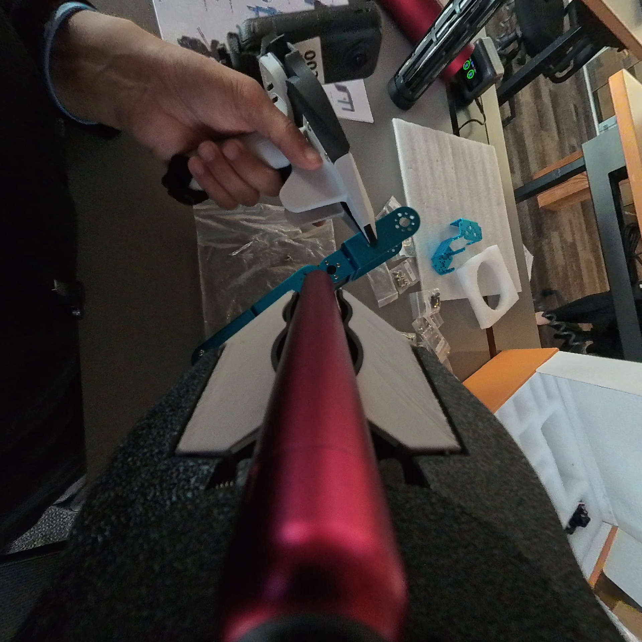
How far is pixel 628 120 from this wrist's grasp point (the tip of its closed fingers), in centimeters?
133.0

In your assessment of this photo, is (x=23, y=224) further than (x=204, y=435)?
Yes

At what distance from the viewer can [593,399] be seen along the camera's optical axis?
1.337 ft

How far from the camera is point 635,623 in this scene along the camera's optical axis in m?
1.63

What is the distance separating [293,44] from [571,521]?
0.74 meters

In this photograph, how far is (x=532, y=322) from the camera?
568 millimetres

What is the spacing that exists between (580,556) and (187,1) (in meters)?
0.94

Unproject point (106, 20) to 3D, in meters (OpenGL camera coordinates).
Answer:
(-0.138, 0.194, -0.174)

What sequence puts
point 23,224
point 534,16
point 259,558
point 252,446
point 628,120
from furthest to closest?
1. point 534,16
2. point 628,120
3. point 23,224
4. point 252,446
5. point 259,558

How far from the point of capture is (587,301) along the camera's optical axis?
1.48m

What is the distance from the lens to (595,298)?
4.760 ft

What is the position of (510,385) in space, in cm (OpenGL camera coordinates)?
(26.9, -9.2, -38.2)

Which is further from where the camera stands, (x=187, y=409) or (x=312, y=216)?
(x=312, y=216)

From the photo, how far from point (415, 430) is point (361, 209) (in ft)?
0.57

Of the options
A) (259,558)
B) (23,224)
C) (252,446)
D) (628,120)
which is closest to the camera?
(259,558)

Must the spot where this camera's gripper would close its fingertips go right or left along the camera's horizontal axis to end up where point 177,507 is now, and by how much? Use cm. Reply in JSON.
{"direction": "left", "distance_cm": 2.6}

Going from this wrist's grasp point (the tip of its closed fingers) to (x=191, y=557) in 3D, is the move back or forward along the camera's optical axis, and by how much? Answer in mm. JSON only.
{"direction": "back", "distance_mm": 109}

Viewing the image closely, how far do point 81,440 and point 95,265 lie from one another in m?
0.16

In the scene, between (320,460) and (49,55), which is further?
(49,55)

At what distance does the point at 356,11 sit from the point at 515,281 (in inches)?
21.00

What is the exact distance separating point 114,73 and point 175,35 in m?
0.20

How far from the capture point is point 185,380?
81 millimetres

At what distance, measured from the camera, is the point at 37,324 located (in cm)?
19.3

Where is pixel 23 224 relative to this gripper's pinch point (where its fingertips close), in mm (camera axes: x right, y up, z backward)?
(-188, 46, -19)

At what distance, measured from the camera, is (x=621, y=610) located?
1650 mm

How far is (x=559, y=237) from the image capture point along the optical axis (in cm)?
225.4

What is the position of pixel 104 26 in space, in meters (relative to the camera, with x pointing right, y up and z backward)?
(-0.139, 0.188, -0.173)
